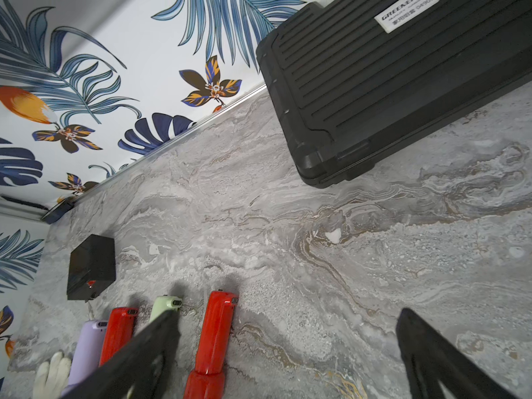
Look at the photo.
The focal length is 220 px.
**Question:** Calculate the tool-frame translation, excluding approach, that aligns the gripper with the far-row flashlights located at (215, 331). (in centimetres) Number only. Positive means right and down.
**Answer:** [-10, 19]

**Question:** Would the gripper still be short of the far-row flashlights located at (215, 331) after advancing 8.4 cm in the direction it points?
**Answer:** yes

